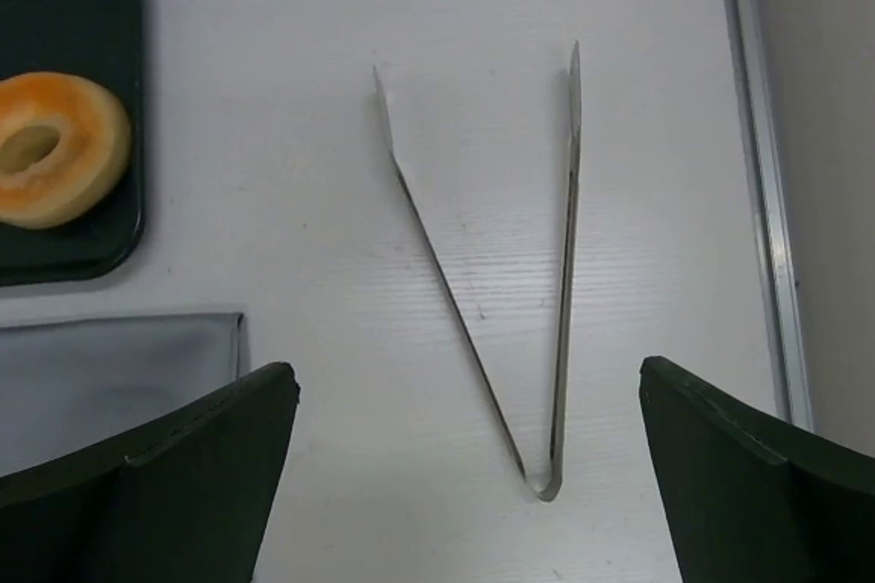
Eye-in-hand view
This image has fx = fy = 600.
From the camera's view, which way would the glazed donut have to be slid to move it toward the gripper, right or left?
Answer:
right
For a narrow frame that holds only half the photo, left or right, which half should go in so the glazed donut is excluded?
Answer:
right
